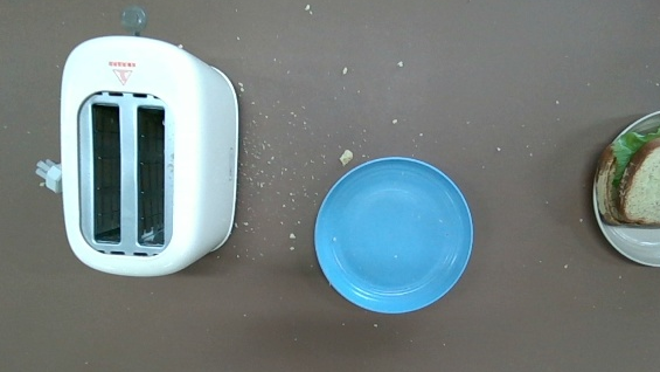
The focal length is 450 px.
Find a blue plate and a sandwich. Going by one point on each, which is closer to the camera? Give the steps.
Blue plate: pixel (395, 229), depth ≈ 58.3 cm
Sandwich: pixel (652, 183), depth ≈ 50.6 cm
Depths: 50.6 < 58.3
Answer: sandwich
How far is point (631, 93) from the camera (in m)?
0.560
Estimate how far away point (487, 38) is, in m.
0.549
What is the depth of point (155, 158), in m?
0.449
